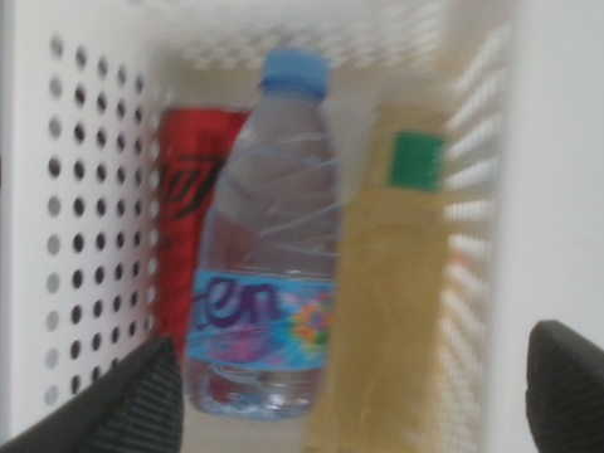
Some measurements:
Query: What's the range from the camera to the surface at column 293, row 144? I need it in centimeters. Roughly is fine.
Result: The camera is 24 centimeters from the surface at column 293, row 144.
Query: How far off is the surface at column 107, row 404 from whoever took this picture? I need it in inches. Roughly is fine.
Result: Roughly 4 inches from the viewpoint.
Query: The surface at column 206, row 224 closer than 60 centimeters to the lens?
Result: Yes.
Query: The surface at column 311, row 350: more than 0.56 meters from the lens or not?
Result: No.
